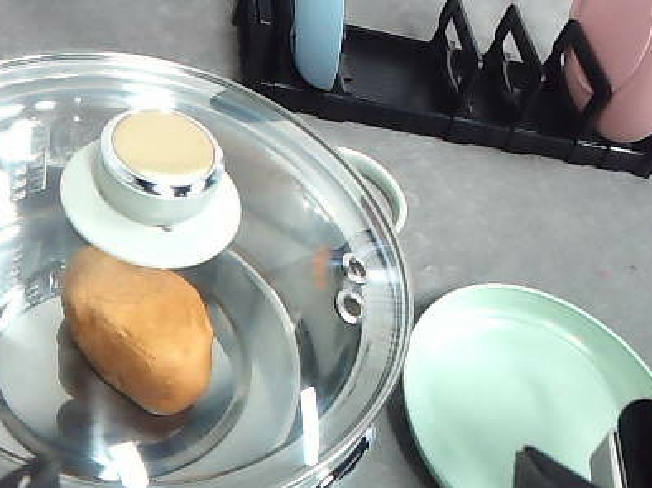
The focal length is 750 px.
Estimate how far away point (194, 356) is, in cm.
34.8
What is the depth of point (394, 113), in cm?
64.6
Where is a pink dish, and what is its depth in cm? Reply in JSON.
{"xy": [646, 5], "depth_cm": 60.8}
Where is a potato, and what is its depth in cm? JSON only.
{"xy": [138, 323], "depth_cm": 33.7}
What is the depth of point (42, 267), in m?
0.408
